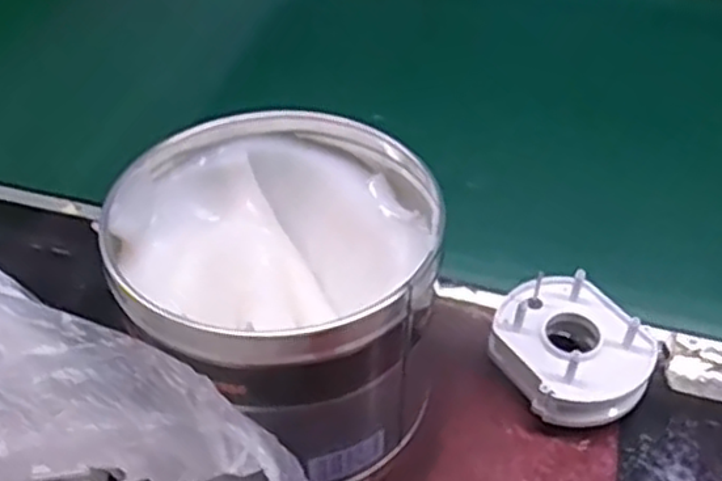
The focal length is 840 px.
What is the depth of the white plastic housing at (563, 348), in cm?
37.8
